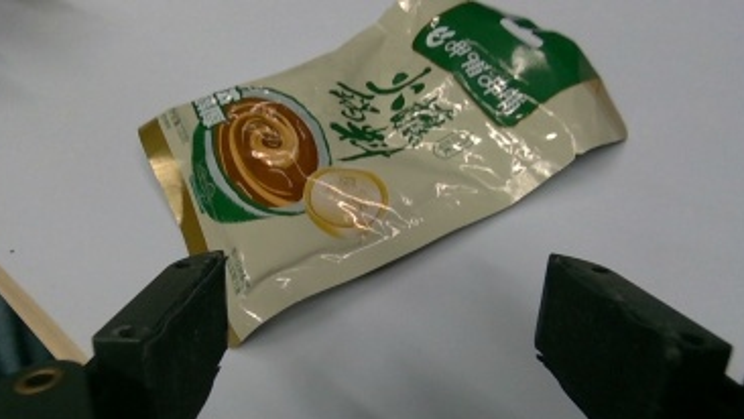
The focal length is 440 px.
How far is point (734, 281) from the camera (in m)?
0.133
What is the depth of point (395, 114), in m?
0.182
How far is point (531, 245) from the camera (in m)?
0.150
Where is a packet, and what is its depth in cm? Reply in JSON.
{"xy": [338, 159], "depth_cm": 16.5}
